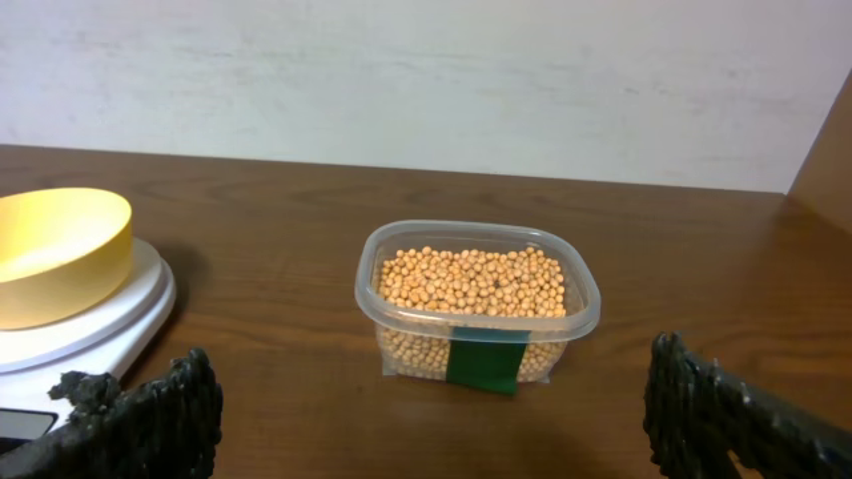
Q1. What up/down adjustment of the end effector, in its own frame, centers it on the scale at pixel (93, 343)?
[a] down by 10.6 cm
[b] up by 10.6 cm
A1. a

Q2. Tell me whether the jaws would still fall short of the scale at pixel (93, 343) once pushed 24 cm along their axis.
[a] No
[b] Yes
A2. a

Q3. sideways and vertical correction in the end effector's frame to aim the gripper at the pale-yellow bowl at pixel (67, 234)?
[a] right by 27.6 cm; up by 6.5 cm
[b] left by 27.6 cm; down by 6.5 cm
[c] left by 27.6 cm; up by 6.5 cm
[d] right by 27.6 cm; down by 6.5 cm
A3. b

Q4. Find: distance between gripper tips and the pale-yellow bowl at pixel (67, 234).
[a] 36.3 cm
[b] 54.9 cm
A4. a

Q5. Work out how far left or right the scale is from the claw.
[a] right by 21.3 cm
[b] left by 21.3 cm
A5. b

